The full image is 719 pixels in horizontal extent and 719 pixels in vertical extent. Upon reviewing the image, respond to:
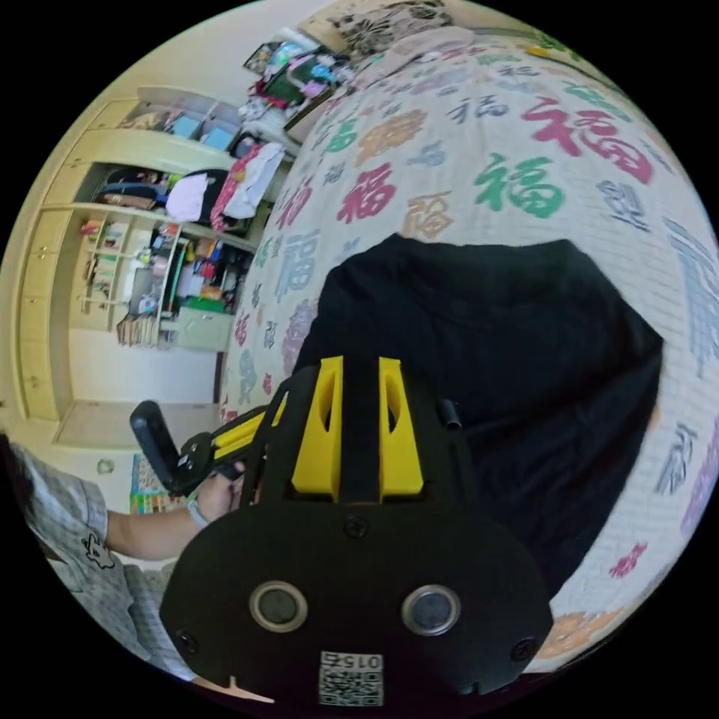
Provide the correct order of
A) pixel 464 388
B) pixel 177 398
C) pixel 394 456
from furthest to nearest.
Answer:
pixel 177 398, pixel 464 388, pixel 394 456

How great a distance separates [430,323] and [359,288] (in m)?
0.105

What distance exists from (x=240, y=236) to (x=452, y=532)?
2.415m

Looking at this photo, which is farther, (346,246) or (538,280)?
(346,246)

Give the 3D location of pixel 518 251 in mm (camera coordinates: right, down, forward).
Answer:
(140, -101, 141)

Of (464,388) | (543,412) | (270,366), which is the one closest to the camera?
(543,412)

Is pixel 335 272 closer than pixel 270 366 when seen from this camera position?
Yes

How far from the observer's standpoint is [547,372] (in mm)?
126

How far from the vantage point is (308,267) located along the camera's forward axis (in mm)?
366

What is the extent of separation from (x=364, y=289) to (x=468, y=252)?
0.128 m

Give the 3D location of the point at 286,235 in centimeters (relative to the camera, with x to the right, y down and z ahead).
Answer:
(-19.1, -32.5, 45.6)

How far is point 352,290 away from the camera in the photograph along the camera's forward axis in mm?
260

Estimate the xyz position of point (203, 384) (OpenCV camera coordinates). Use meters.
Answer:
(-2.093, 0.262, 2.324)

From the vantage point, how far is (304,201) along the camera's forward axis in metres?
0.421

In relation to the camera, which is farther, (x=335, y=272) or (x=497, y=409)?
(x=335, y=272)

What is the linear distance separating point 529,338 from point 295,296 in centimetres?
37.9

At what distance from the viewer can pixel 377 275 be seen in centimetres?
24.2

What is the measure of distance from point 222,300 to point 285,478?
2.565 meters

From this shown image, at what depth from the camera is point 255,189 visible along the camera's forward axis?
74.9cm

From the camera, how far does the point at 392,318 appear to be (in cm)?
22.6

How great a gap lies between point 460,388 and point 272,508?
173 mm

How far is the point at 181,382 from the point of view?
2084 millimetres

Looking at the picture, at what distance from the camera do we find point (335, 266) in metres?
0.313
